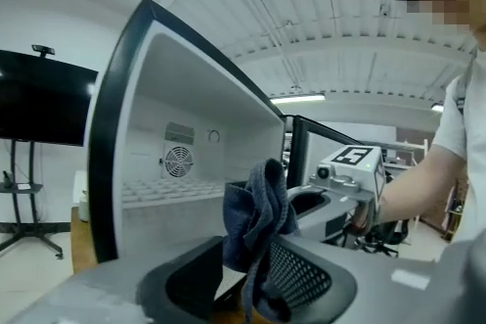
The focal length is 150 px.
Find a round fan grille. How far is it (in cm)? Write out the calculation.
Position in the image: (179, 162)
Endpoints: (164, 162), (192, 162)
Size in the image = 192 - 164 = 28 px
True size: about 7.5 cm
Distance from the camera = focal length * true size / size in the image = 150 * 7.5 / 28 = 40.2 cm
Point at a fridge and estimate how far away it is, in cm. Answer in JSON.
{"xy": [181, 125], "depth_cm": 37.3}
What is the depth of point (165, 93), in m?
0.266
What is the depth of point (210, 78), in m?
0.208
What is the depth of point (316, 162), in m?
0.427
